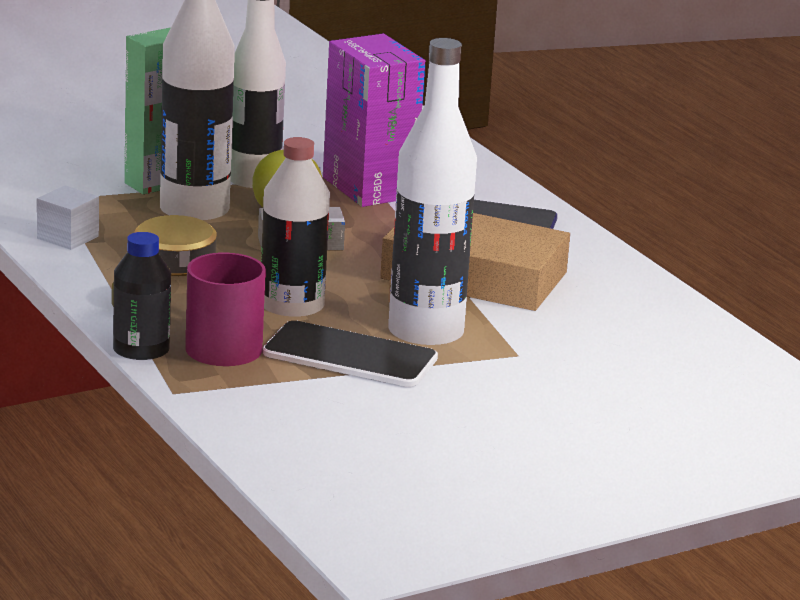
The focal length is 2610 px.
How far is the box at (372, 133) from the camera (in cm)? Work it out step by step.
Actual size ≈ 19.1 cm
Edge pixels: (369, 205), (377, 34)
Apparent size = √((377 - 369)² + (205 - 34)²) = 171 px
Depth = focal length · actual size / apparent size = 2610 · 19.1 / 171 = 291.5 cm
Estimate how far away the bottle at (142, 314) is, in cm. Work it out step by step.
Actual size ≈ 12.3 cm
Edge pixels: (142, 232), (142, 359)
Apparent size = 359 - 232 = 127 px
Depth = focal length · actual size / apparent size = 2610 · 12.3 / 127 = 252.8 cm
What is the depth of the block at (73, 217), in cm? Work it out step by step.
Actual size ≈ 6.4 cm
Edge pixels: (37, 217), (98, 217)
Apparent size = 98 - 37 = 61 px
Depth = focal length · actual size / apparent size = 2610 · 6.4 / 61 = 273.8 cm
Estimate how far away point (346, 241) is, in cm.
279.2
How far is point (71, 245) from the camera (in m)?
2.729
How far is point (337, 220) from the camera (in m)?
2.756
